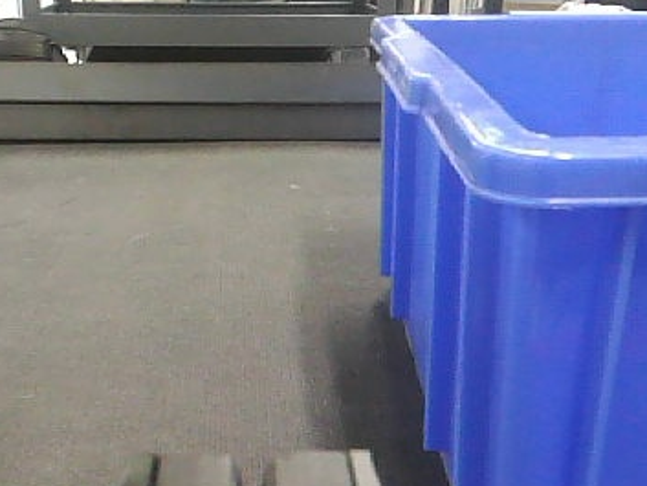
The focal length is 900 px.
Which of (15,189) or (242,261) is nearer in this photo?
(242,261)

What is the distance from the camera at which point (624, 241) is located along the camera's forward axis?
0.258m

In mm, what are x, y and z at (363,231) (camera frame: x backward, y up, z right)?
(-719, 9, 31)

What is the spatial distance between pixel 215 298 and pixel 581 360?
34.4 centimetres

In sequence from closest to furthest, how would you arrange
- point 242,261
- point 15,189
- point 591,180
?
point 591,180, point 242,261, point 15,189

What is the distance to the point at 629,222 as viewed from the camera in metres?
0.255

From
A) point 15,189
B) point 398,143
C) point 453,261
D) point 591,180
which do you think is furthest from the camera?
point 15,189

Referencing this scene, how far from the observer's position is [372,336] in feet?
1.761

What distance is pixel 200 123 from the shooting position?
38.62 inches

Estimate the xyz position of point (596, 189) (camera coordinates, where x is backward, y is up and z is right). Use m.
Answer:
(-0.243, 0.014, 0.070)

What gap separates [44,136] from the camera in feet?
3.146

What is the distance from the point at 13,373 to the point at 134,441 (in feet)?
0.332

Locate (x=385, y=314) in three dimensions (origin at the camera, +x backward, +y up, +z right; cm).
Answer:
(-56.7, -4.4, 3.8)

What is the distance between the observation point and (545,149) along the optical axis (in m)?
0.250

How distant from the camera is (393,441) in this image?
1.406ft

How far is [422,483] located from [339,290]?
223mm

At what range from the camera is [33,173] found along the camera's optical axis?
85.6 cm

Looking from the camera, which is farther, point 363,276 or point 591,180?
point 363,276

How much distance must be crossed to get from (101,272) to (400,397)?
25.5cm

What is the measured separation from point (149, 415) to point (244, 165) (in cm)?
48.4

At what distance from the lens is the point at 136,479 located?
0.313ft

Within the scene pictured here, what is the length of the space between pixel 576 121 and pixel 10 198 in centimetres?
47.5

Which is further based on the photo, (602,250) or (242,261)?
(242,261)
